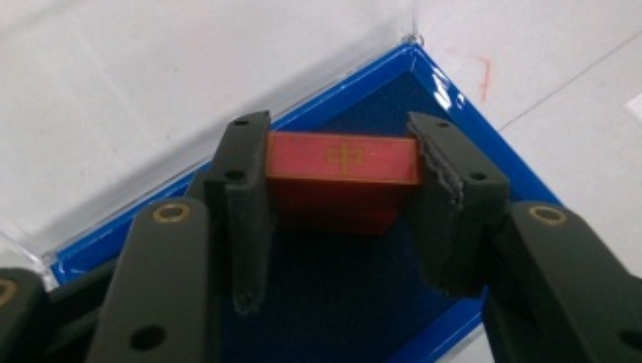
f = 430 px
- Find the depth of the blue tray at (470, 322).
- 11.6 centimeters
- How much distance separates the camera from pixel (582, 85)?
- 16.5 centimeters
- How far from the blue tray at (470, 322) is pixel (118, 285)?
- 9.2 centimeters
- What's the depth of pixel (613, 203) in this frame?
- 14.9 centimeters
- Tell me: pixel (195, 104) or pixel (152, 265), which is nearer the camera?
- Pixel (152, 265)
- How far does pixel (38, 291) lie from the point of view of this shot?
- 5.9 centimeters
